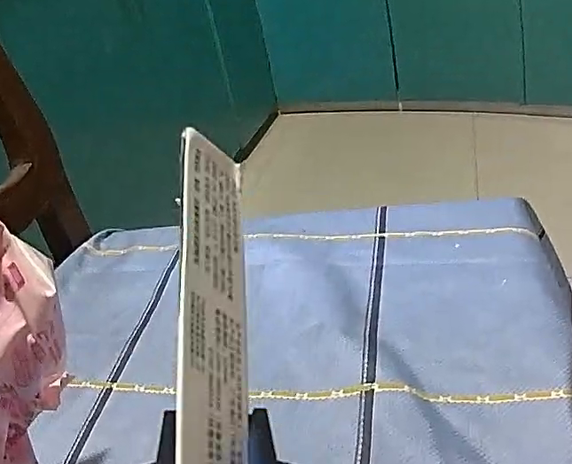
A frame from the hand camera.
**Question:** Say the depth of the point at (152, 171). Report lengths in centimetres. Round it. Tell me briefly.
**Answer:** 113 centimetres, roughly.

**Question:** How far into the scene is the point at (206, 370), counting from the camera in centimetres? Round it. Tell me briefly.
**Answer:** Around 10 centimetres.

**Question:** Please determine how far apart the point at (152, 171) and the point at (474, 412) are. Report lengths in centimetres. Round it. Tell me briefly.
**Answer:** Approximately 98 centimetres.

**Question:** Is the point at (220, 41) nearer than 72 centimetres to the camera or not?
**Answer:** No

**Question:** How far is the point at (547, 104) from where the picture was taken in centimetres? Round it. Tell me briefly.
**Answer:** 162 centimetres, roughly.

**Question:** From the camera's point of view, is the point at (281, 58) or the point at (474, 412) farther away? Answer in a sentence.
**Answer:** My answer is the point at (281, 58).

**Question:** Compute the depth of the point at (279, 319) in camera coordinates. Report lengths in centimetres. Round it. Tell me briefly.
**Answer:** About 34 centimetres.

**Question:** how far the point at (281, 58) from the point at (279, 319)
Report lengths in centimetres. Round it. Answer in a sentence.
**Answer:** It comes to 156 centimetres.

